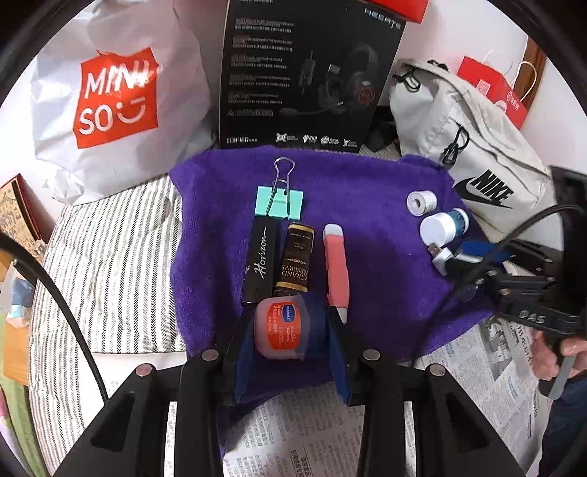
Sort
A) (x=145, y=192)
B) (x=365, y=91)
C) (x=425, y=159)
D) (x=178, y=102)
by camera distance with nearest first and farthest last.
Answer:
(x=178, y=102) → (x=145, y=192) → (x=365, y=91) → (x=425, y=159)

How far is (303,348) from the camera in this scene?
3.99 inches

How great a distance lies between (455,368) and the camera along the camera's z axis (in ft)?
0.479

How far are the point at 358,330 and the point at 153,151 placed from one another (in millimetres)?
247

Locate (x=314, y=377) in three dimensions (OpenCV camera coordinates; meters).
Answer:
(0.016, 0.081, 0.132)

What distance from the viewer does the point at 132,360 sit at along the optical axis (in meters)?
0.115

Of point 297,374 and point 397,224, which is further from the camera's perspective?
point 397,224

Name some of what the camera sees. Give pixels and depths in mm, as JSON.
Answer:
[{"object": "small pink jar", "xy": [280, 326], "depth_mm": 102}, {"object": "Horizon tube", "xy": [259, 262], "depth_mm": 161}]

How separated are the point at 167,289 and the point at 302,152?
18.4cm

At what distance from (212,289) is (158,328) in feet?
0.182

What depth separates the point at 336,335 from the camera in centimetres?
9.1

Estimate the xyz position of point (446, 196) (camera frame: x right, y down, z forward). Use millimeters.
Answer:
(222, -82, 258)

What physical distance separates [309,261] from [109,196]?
0.782 ft

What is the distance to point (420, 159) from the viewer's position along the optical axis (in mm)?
268

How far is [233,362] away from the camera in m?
0.073

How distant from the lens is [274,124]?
250 mm

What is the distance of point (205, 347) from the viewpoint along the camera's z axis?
101 millimetres

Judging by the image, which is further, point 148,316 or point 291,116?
point 291,116
